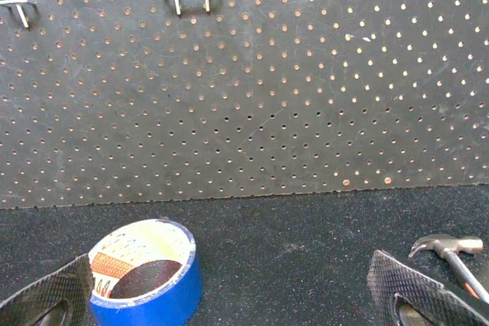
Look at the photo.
(1) How far must the end effector move forward until its tips are level with the hammer near (446, 244)? A rough figure will do. Tell me briefly.
Solution: 13 centimeters.
(2) Am I closer to the pegboard near (130, 102) or to the tape roll near (155, 243)? Answer in a sentence.
Solution: The tape roll is nearer.
(3) Is the hammer near (446, 244) positioned to the left or right of the gripper in this frame? Tell me briefly.
Solution: From what I can see, right.
